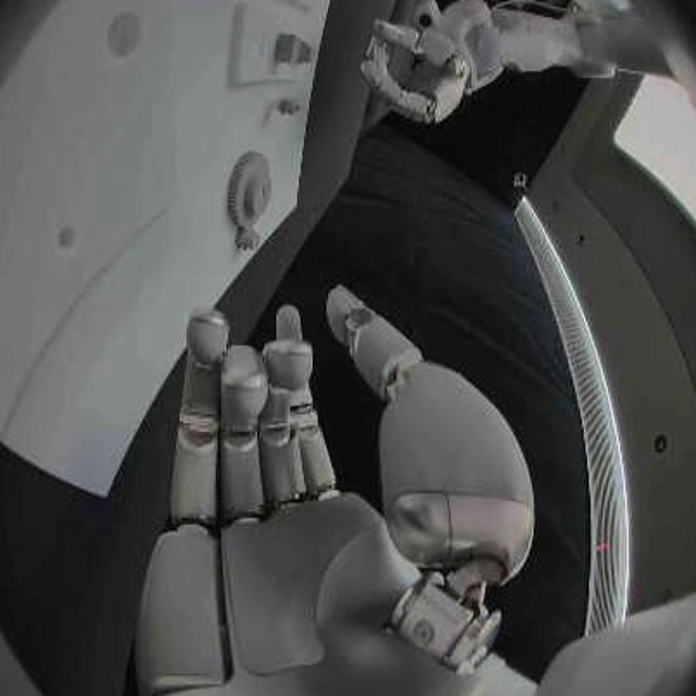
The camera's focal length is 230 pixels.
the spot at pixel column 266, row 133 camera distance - 18.7 centimetres
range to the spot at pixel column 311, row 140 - 30.9 centimetres
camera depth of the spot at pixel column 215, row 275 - 19.9 centimetres
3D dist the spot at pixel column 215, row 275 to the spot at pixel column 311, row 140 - 24.4 centimetres
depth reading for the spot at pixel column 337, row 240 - 108.7 centimetres
